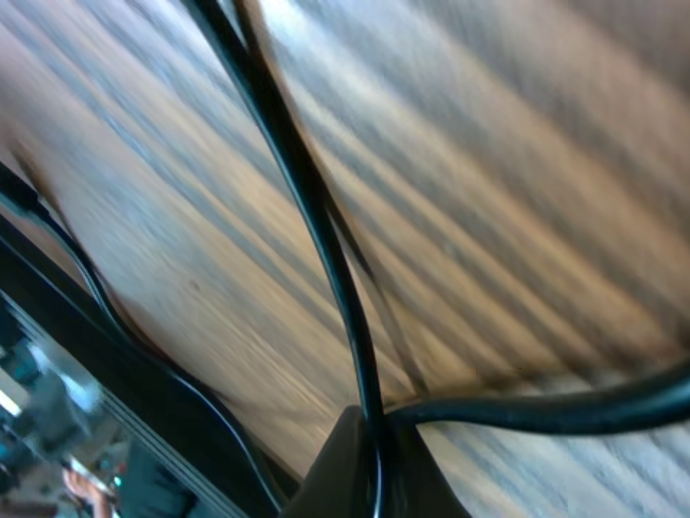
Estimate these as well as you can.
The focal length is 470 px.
Measured from the camera, the closer of the spot at pixel (61, 429) and the spot at pixel (495, 433) is the spot at pixel (495, 433).
Measured from the camera, the closer of the spot at pixel (28, 173) and the spot at pixel (276, 370) is the spot at pixel (276, 370).
Measured from the camera, the closer of the spot at pixel (265, 209) and the spot at pixel (249, 494) is the spot at pixel (265, 209).
The camera is separated from the spot at pixel (66, 419) by 18 cm.
